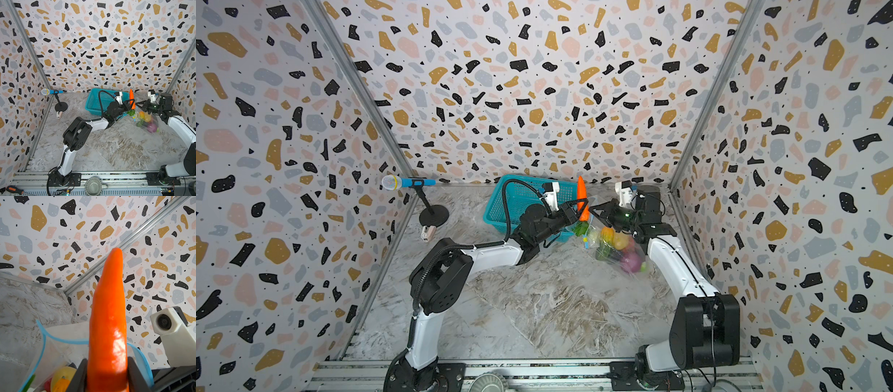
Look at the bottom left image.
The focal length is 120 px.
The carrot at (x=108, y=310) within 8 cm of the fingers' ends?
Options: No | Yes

Yes

